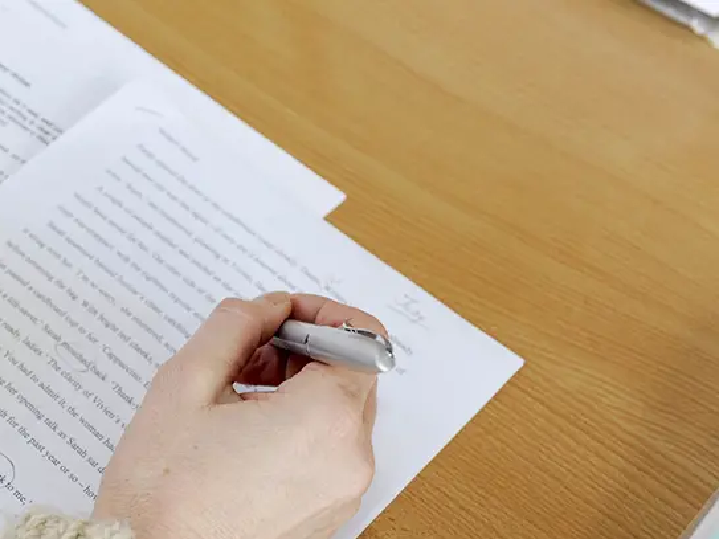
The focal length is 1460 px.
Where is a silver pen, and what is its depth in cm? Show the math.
Location: (338, 346)
Endpoints: (274, 335), (395, 356)
Span in pixels = √((395 - 274)² + (356 - 335)²) = 123 px
Actual span ≈ 4.9 cm
Depth = focal length · actual span / span in pixels = 1460 · 4.9 / 123 = 58.2 cm
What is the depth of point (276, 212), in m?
0.709
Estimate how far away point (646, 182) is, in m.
0.712
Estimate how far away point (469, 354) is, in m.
0.669
